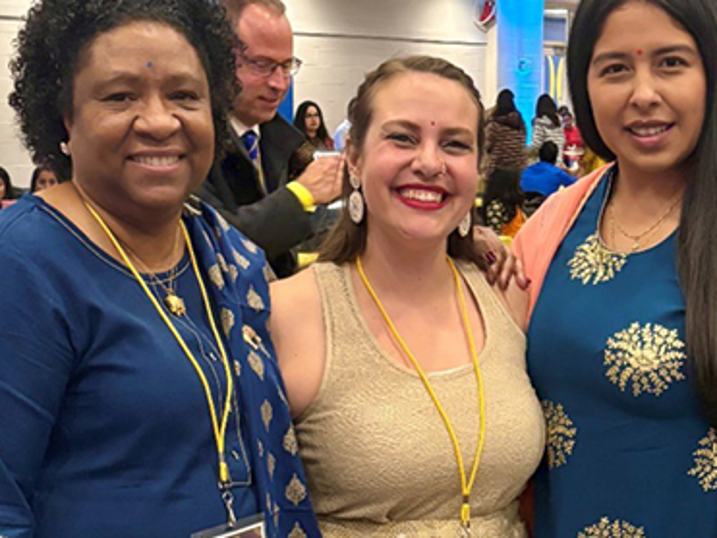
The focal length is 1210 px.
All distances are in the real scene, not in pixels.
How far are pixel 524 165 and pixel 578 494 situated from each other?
7080 mm

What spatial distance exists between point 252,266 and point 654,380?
1.83 feet

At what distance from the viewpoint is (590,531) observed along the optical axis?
5.34ft

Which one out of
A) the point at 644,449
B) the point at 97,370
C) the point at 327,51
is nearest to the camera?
the point at 97,370

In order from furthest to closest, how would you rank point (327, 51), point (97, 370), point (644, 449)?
point (327, 51) > point (644, 449) > point (97, 370)

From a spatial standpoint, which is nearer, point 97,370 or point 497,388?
point 97,370

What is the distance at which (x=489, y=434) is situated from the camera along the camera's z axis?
5.22 ft

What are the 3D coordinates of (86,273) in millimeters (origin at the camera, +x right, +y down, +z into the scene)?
(-303, 6, 1366)

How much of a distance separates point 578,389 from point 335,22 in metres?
13.4

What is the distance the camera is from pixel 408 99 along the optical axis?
1617mm

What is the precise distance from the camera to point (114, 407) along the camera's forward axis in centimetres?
134

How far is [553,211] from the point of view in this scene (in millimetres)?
1790

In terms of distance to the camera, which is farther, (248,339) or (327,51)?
(327,51)

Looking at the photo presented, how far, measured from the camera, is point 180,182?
4.64ft

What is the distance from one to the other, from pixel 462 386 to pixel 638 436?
0.25 meters

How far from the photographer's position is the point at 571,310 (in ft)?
5.40

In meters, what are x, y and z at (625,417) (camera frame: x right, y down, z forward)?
(0.36, 0.20, 1.59)

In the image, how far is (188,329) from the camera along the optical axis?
144 cm

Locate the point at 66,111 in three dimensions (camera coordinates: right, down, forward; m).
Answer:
(-0.33, -0.18, 1.41)

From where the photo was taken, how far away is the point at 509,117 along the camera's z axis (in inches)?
338

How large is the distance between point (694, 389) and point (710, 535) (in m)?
0.21

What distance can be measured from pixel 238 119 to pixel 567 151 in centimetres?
1015
